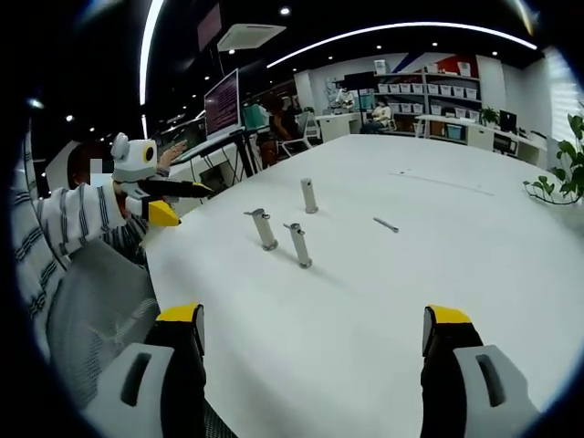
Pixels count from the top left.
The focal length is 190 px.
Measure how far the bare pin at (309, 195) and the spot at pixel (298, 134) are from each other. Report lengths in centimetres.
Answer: Roughly 225.1cm
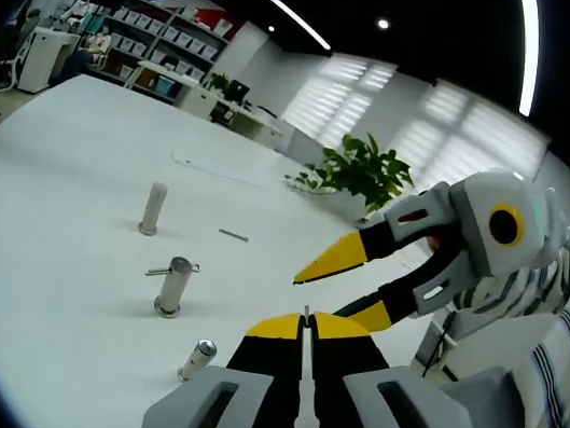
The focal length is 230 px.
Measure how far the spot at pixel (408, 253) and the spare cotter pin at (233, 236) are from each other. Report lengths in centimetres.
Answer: Roughly 115.4cm
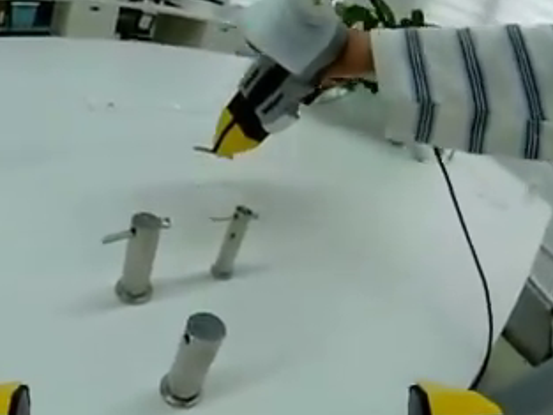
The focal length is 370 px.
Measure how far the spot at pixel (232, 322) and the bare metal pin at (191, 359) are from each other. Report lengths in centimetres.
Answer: Roughly 9.4cm
